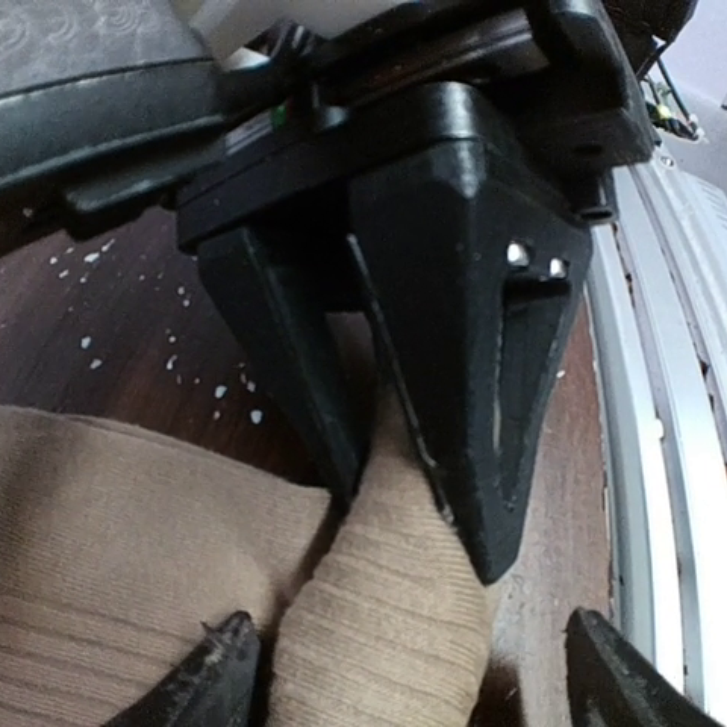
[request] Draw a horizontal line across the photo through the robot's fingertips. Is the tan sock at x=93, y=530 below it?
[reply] no
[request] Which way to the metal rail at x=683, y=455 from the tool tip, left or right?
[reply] right
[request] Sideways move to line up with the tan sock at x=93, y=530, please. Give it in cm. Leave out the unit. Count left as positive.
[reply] 7.2
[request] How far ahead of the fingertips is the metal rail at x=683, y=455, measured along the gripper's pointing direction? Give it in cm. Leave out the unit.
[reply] 7.1
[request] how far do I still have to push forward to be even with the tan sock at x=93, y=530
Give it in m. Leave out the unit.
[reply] 0.009
